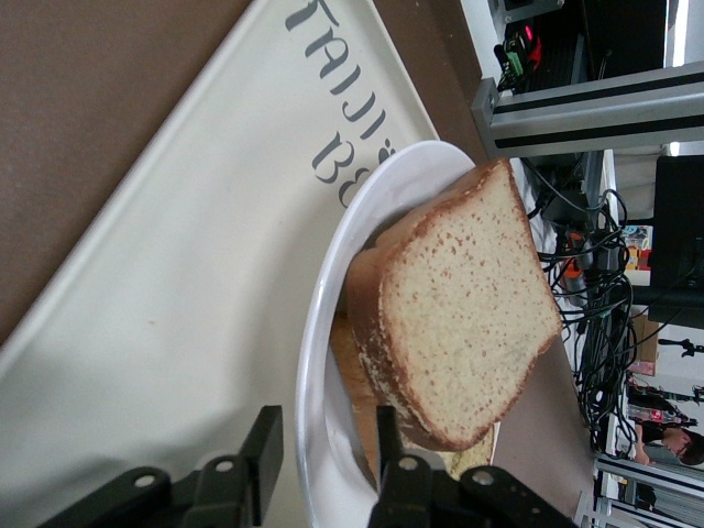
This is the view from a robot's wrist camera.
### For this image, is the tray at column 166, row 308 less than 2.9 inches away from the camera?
no

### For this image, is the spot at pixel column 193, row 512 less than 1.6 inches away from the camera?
no

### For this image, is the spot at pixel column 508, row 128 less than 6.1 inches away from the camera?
no

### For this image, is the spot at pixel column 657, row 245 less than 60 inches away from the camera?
yes

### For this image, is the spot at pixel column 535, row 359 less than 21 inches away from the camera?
yes

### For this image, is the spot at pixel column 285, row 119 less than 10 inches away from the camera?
yes

